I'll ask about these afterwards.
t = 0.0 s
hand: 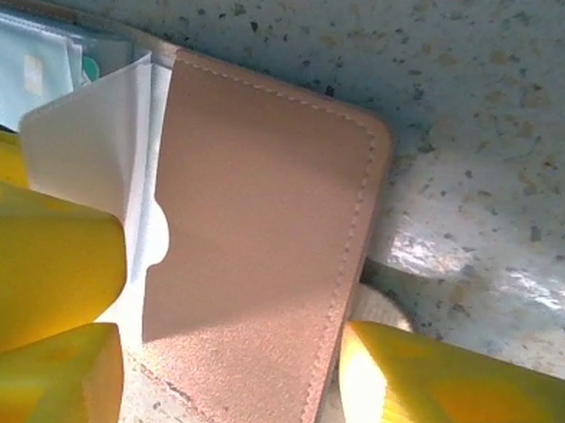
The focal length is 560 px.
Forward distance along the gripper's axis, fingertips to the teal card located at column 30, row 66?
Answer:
Approx. 86 mm.
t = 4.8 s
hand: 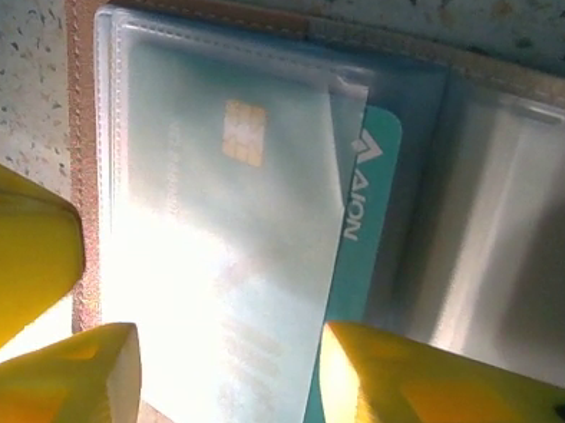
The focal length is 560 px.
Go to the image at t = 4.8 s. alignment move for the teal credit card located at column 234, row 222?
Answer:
Right by 1 mm, up by 11 mm.
